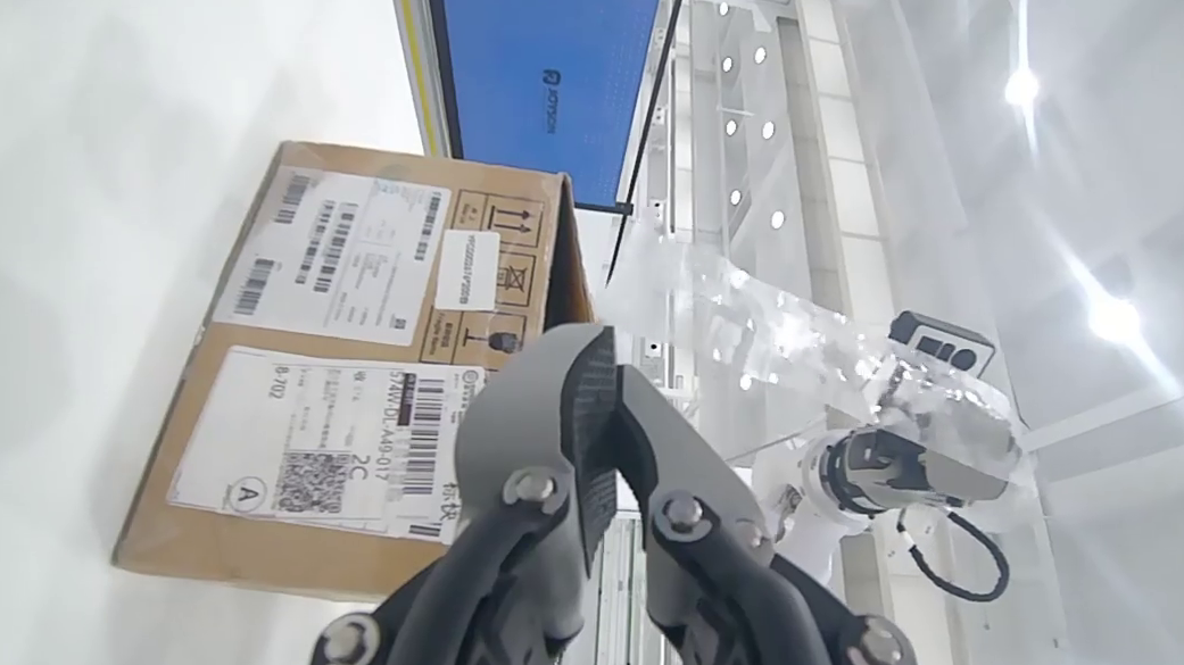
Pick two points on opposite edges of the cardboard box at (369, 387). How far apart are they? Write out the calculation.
Actual size ≈ 23.7 cm
Edge pixels: (289, 590), (460, 161)
Size in pixels = √((460 - 289)² + (590 - 161)²) = 462 px
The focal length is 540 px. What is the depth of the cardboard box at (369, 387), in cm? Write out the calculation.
Distance = focal length · actual size / size in pixels = 540 · 23.7 / 462 = 27.7 cm
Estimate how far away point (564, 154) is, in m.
3.042
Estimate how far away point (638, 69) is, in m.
2.554
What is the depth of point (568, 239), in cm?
31.5
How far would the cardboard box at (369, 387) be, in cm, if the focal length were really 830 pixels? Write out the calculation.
Distance = focal length · actual size / size in pixels = 830 · 23.7 / 462 = 42.6 cm
